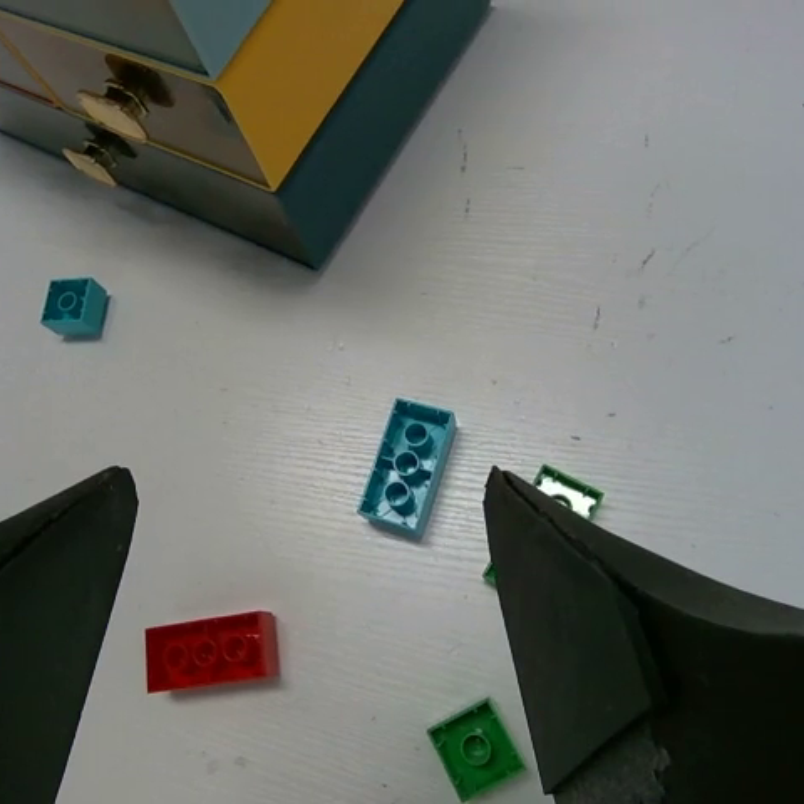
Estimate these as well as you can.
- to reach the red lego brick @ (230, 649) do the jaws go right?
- no
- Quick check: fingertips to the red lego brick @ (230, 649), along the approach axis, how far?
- 3.3 centimeters along the approach axis.
